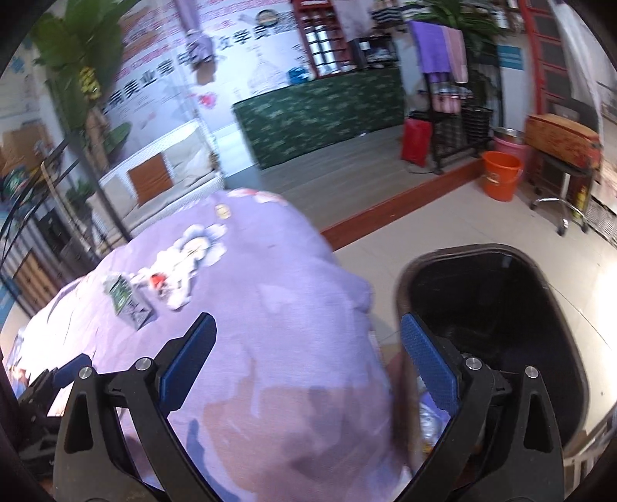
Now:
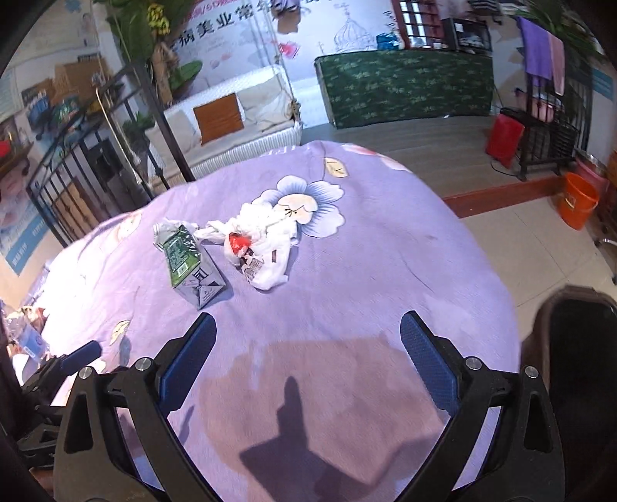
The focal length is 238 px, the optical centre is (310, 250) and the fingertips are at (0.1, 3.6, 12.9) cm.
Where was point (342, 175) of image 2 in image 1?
[227, 216]
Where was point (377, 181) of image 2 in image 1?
[249, 215]
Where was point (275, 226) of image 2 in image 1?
[180, 264]
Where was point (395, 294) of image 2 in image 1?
[244, 289]
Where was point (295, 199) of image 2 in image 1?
[195, 242]
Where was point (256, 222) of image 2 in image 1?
[167, 264]
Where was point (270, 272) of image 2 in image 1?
[177, 295]
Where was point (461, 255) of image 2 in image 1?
[292, 252]
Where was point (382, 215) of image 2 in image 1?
[247, 239]
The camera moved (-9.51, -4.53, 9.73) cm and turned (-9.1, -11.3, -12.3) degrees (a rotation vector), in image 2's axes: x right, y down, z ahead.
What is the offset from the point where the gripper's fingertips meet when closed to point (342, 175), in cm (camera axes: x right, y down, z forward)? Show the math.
In image 1: (227, 216)
Lens distortion: too large to triangulate
Estimated depth ≈ 33.1 cm
Right of the camera ≈ 4.6 cm
Down from the camera ≈ -10.8 cm
From the fingertips = (right, down, depth) - fingertips = (4.6, -10.8, 33.1) - (0.1, 3.6, 12.9) = (4.5, -14.4, 20.2) cm
Would the fingertips close on that exact spot? no
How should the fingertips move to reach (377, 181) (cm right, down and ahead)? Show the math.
In image 1: (249, 215)
Lens distortion: too large to triangulate
Estimated depth ≈ 29.9 cm
Right of the camera ≈ 8.9 cm
Down from the camera ≈ -9.2 cm
From the fingertips = (right, down, depth) - fingertips = (8.9, -9.2, 29.9) - (0.1, 3.6, 12.9) = (8.8, -12.8, 17.0) cm
Would the fingertips close on that exact spot? no
